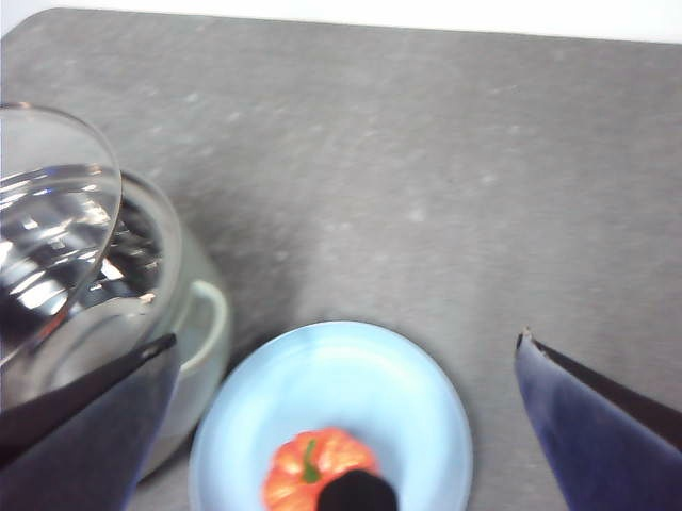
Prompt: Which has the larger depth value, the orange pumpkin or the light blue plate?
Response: light blue plate

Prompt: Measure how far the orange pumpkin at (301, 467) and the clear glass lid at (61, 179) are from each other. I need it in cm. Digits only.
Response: 28.7

